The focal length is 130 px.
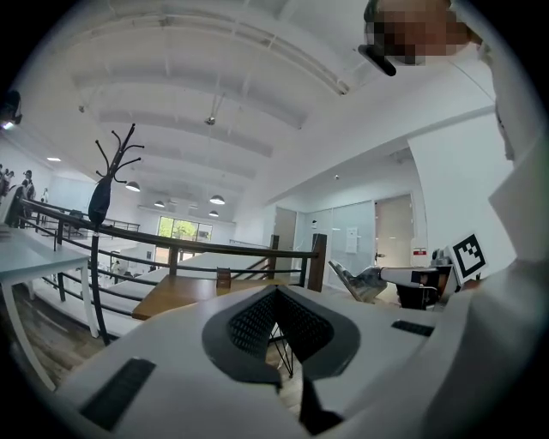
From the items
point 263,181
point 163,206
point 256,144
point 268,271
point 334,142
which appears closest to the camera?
point 268,271

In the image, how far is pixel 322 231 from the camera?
4303 millimetres

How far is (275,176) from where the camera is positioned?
10.996 ft

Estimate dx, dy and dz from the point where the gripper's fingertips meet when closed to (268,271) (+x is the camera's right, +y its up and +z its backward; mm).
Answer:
(-79, -511, -1275)

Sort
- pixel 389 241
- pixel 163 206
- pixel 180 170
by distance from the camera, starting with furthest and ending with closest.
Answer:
pixel 163 206, pixel 180 170, pixel 389 241

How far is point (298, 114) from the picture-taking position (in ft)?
7.869

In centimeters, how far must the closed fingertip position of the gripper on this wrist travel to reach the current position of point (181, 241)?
119.5

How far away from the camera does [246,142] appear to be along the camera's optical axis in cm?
351.8

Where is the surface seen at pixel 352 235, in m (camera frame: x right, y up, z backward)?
(2.202, -0.418, -3.356)

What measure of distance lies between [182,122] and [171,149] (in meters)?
1.470

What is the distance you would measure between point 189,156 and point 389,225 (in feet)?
21.800

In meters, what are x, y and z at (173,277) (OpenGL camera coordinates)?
(-0.827, -0.463, -0.849)

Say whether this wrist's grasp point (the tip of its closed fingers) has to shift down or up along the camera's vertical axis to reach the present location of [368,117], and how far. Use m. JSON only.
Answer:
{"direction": "up", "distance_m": 1.387}

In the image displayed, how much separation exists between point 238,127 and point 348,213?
3.918m

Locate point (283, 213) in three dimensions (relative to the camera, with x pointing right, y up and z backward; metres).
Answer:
(0.304, 0.283, -4.804)

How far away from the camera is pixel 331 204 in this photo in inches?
156.38

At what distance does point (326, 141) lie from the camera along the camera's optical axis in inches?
71.85

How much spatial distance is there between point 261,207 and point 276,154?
1.800 metres

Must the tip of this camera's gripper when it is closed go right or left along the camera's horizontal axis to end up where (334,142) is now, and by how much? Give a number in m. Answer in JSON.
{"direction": "right", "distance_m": 0.868}

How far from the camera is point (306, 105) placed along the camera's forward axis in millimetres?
2134

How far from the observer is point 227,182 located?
18.566ft

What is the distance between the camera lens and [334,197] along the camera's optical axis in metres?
3.881

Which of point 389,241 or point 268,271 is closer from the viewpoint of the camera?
point 268,271

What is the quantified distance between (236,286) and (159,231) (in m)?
8.266

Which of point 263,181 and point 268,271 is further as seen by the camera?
point 263,181

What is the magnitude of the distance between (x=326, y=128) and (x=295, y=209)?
11.264ft
